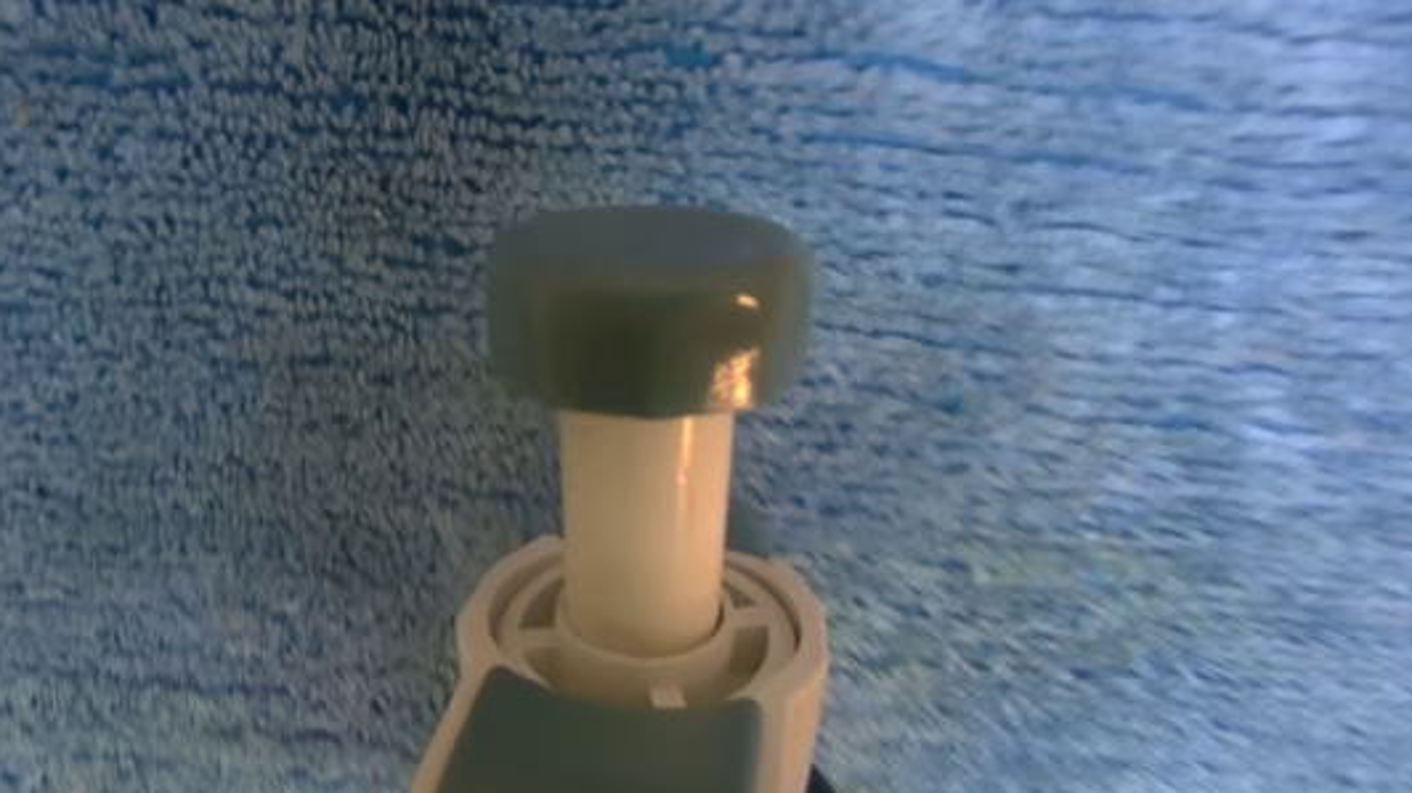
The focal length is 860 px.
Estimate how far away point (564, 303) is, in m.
0.067
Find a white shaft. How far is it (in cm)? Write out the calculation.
Location: (643, 465)
Endpoints: (566, 533), (723, 533)
Apparent size = 723 - 566 = 157 px
Real size ≈ 1.4 cm
Depth = focal length · real size / apparent size = 860 · 1.4 / 157 = 7.7 cm
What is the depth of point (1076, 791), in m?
0.137
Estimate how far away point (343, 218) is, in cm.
10.7
